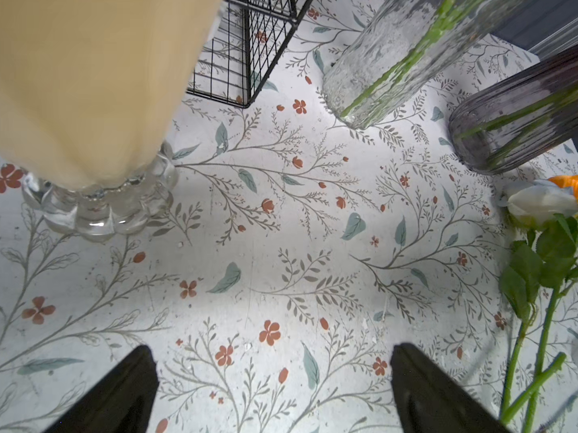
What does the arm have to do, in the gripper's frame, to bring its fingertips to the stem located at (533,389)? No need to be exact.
27cm to the right, 20cm down, 10cm forward

